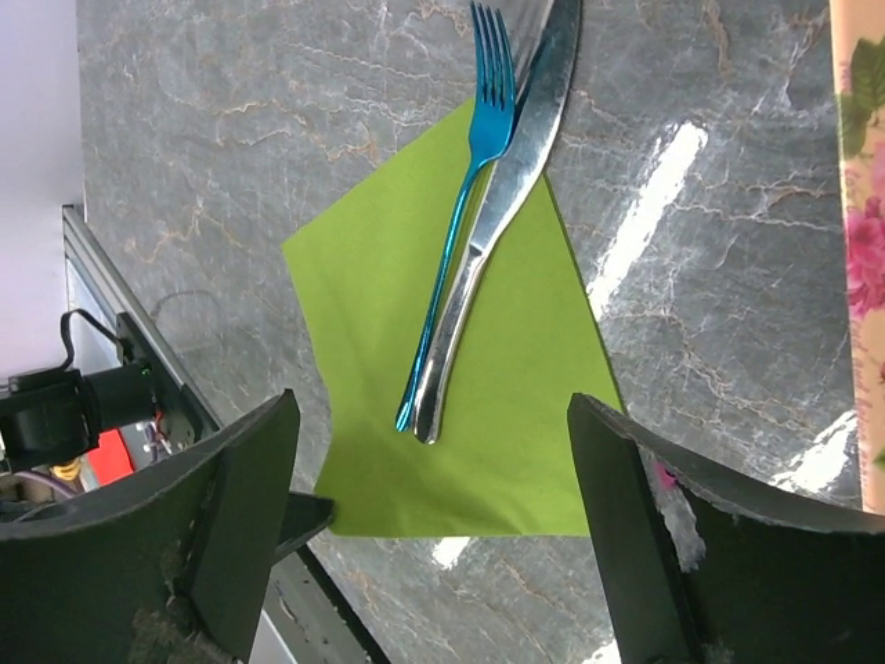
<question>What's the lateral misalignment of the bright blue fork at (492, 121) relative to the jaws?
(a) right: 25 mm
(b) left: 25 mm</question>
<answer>a</answer>
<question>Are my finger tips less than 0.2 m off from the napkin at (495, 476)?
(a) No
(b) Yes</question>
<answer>b</answer>
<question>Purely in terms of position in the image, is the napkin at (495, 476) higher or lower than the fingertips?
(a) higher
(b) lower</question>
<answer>b</answer>
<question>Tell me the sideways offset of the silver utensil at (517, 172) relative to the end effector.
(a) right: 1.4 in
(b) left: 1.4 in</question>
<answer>a</answer>
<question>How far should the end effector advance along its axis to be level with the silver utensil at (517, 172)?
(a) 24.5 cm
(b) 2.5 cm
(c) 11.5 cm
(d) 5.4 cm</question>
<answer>c</answer>
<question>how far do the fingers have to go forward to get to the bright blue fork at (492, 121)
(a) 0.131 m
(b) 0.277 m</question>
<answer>a</answer>
